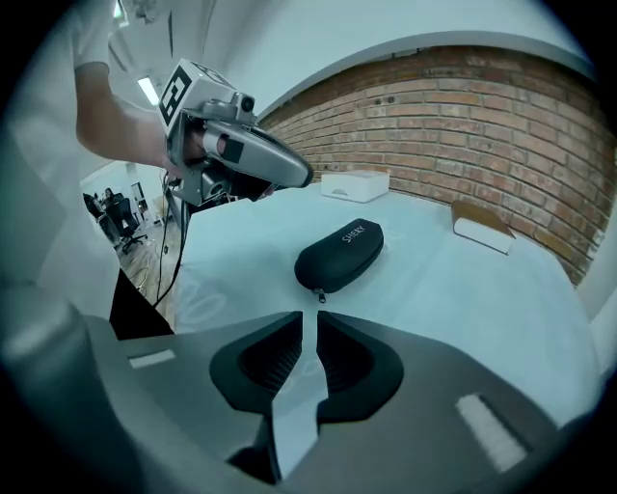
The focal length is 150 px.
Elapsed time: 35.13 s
Taking the point at pixel [339, 256] as the reference, how far behind it is the surface at [203, 266] in depth in cm? Answer: The surface at [203, 266] is more remote from the camera than the point at pixel [339, 256] by 6.9 centimetres.
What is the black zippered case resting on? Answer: The pale-covered table
Please estimate how far the surface at [306, 357] lies from the surface at [203, 266]. I need it in cm. Answer: The direct distance between the surface at [306, 357] and the surface at [203, 266] works out to 23.2 centimetres.
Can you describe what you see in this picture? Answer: A black zippered case, a white box and a brown and white book-like object sit on a pale-covered table by a brick wall, with a person holding a grey gripper device on the left.
How far from the surface at [224, 223] is the surface at [277, 300] in cm? Answer: A string stretched from the surface at [277, 300] to the surface at [224, 223] would measure 34.8 centimetres.
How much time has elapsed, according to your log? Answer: The elapsed time is 35.13 s.
Length of the straight line joining the surface at [278, 307] and the point at pixel [339, 256] in cm? Answer: The direct distance between the surface at [278, 307] and the point at pixel [339, 256] works out to 9.4 centimetres.
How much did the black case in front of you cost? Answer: I can't tell its price from the photo.
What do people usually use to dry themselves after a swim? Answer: A towel
